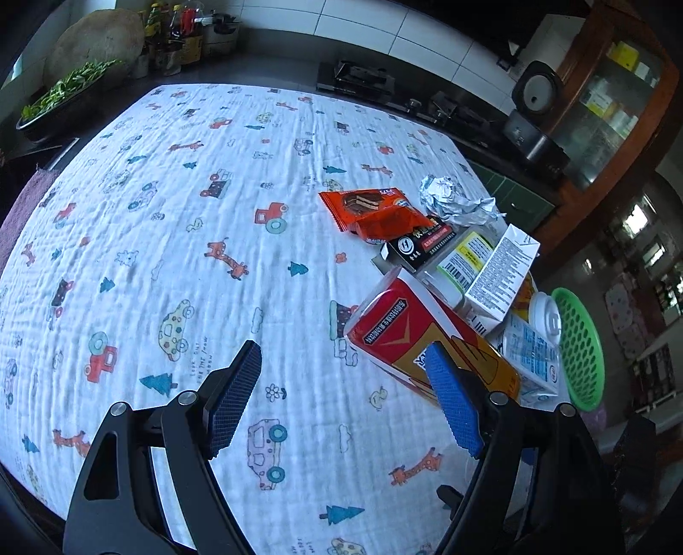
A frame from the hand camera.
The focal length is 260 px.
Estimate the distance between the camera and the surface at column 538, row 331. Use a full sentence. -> Relative to the camera, the surface at column 538, row 331 sits at a depth of 25.3 centimeters.
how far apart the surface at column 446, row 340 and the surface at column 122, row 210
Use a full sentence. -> The 3D distance between the surface at column 446, row 340 and the surface at column 122, row 210 comes to 33.4 centimeters.
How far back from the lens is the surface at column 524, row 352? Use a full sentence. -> The camera's distance to the surface at column 524, row 352 comes out to 21.1 centimeters.
